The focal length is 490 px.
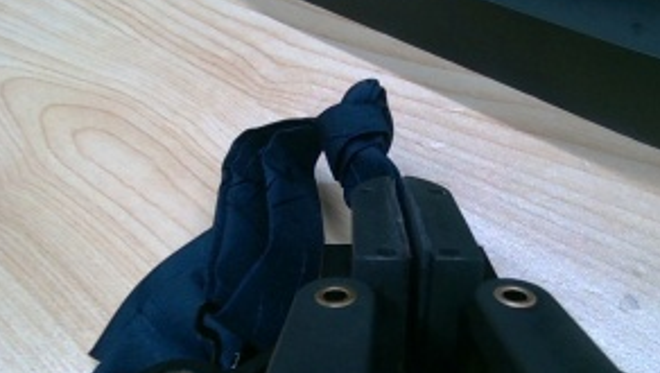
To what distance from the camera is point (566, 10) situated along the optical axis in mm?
169

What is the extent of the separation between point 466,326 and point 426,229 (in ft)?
0.059

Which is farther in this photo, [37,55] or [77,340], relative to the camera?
[37,55]

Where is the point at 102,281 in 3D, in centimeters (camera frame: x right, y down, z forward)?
(-6.5, 2.7, 14.4)

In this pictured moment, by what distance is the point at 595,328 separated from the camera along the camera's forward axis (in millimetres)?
112

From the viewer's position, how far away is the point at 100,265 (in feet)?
0.482

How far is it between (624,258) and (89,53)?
0.673 feet

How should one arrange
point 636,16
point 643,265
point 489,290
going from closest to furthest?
1. point 489,290
2. point 643,265
3. point 636,16

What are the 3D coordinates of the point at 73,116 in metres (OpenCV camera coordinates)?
(-0.094, -0.026, 0.185)

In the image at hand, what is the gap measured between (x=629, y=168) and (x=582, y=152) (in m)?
0.013

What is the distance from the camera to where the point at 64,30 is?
8.51 inches

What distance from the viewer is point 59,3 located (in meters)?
0.229

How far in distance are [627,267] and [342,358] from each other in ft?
0.310

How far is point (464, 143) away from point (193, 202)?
0.085m

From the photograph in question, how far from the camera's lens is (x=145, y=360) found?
10.7 cm

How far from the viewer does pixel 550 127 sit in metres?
0.146

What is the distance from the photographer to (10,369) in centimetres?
13.3

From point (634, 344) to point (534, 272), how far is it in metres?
0.027

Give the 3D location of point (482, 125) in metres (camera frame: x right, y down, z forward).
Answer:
(0.048, -0.019, 0.151)

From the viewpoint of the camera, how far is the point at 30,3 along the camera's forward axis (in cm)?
23.3

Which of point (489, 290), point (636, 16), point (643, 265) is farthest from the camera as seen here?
point (636, 16)

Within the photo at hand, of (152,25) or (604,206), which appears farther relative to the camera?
(152,25)

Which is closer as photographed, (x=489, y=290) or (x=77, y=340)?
(x=489, y=290)
